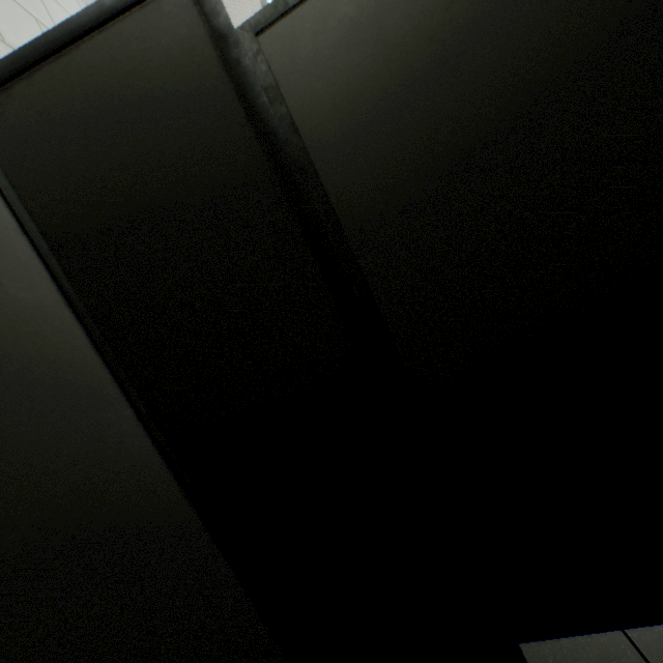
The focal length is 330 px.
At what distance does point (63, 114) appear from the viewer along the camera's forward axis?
60cm

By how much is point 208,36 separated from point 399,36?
1.21 feet

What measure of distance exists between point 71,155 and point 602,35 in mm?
999

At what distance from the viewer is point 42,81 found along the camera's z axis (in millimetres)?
586

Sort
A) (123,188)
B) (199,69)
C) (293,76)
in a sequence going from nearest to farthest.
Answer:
(199,69), (123,188), (293,76)

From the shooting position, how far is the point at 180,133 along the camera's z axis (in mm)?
599

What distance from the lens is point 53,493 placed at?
46 centimetres

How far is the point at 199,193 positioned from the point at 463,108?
554 mm

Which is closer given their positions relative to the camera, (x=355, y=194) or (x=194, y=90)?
(x=194, y=90)

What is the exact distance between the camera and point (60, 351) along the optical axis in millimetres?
566

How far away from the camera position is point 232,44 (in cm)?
57

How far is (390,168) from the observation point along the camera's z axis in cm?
72

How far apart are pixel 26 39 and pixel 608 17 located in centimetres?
154

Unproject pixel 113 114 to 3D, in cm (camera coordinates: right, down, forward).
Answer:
(-39, -39, 59)

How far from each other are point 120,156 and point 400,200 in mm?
556

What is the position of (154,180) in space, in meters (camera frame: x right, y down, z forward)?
(-0.33, -0.28, 0.61)

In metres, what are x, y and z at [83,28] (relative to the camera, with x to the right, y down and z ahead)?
(-0.42, -0.52, 0.56)

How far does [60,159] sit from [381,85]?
64cm

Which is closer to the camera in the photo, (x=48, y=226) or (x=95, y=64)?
(x=95, y=64)

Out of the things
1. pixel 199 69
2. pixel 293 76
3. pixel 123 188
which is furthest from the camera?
pixel 293 76

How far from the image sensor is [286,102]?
0.73m

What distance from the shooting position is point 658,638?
0.99 m
